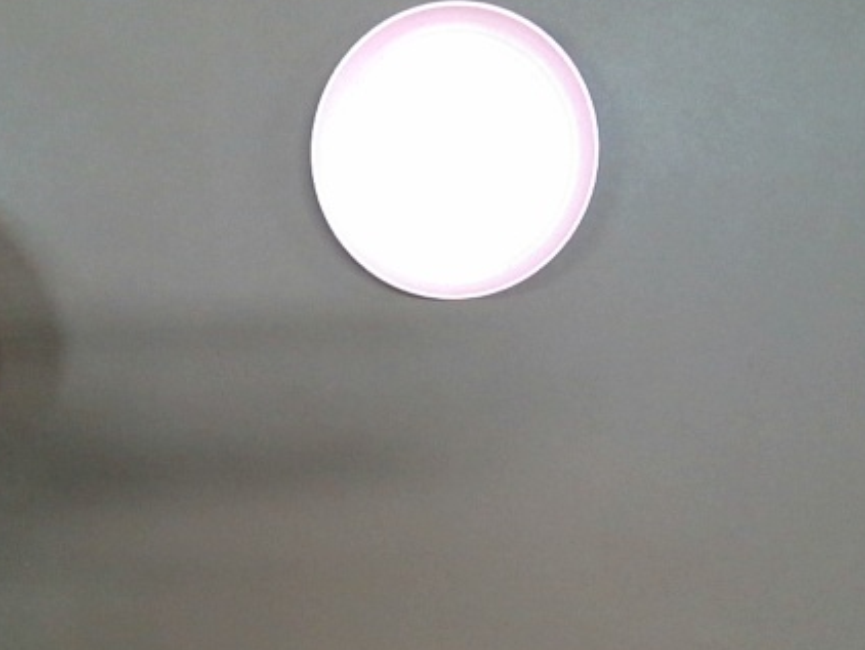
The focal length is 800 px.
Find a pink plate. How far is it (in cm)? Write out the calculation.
Pixel: (456, 138)
Edge pixels: (455, 3), (455, 298)
Size in the image = 298 - 3 = 295 px
True size: about 19.7 cm
Distance = focal length * true size / size in the image = 800 * 19.7 / 295 = 53.4 cm
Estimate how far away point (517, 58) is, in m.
0.538
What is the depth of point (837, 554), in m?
0.623
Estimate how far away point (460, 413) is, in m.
0.609
